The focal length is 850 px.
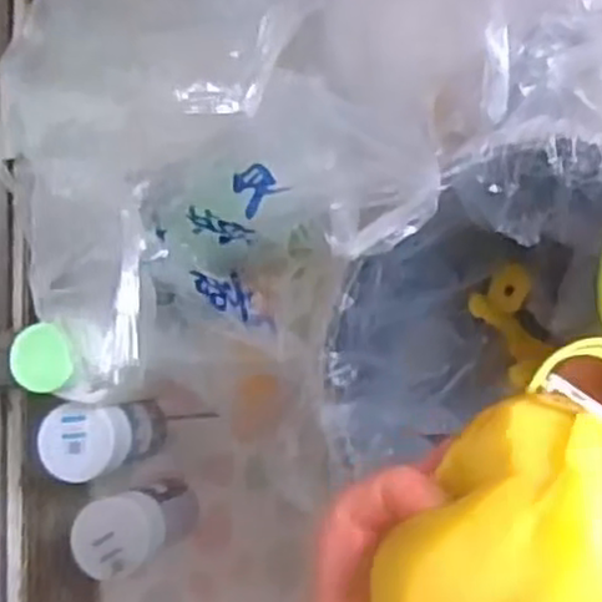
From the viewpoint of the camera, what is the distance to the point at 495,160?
0.390 metres

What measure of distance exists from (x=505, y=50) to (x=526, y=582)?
328mm

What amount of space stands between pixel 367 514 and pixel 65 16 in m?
0.361

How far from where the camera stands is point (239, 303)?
0.477 meters

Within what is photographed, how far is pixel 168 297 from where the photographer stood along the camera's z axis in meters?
0.529

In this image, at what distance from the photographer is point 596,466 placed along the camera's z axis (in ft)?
0.723

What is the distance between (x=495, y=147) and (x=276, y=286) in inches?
5.82

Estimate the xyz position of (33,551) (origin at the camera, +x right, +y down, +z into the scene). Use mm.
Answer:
(-181, 172, 633)

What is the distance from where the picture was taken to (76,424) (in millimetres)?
587

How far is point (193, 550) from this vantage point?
25.62 inches

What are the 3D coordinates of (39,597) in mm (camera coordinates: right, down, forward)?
(-176, 204, 633)

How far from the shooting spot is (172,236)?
0.469 meters

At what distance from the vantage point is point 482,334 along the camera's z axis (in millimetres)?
538

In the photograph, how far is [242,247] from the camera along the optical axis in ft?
1.526

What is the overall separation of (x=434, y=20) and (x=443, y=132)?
0.067m

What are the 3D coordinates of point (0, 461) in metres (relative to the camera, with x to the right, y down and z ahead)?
(-0.204, 0.110, 0.636)
